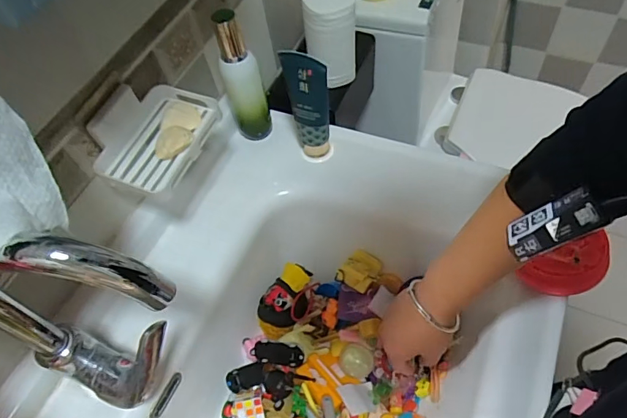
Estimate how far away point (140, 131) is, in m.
0.44
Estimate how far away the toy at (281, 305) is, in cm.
59.4
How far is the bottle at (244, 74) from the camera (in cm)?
55.0
